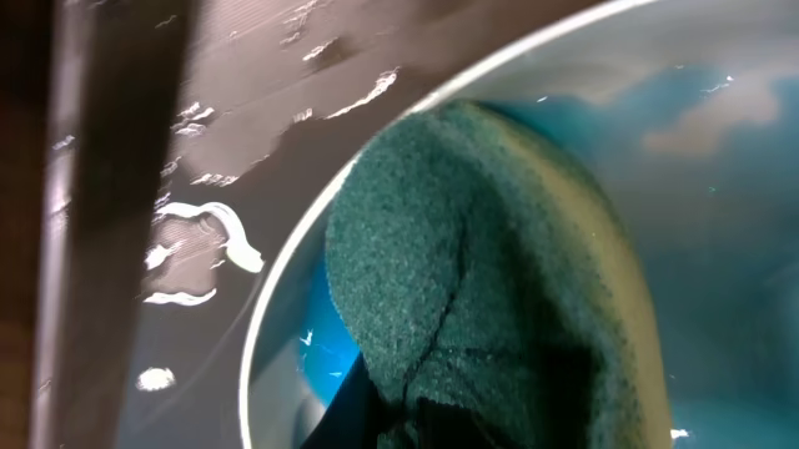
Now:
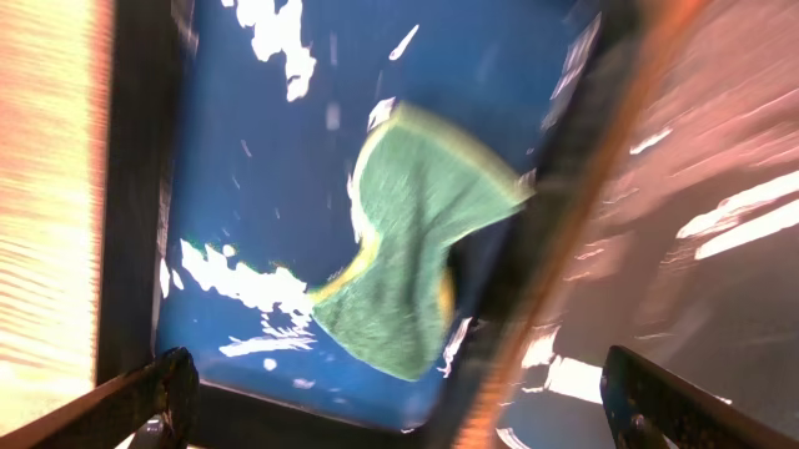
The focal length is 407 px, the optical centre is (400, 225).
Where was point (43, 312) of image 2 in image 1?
out of view
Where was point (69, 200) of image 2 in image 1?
out of view
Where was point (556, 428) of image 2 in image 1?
out of view
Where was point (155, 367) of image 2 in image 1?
on the gripper
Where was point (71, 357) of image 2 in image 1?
out of view
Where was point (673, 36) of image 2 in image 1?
out of view
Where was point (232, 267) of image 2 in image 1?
out of view
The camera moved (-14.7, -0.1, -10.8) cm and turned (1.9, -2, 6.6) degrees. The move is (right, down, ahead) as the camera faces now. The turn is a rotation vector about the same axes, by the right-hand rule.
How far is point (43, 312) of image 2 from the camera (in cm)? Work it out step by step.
In image 1: out of view, so can't triangulate
Depth by eye ≈ 24.0 cm
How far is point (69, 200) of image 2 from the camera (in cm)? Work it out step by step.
In image 1: out of view, so can't triangulate
Depth by eye ≈ 21.3 cm
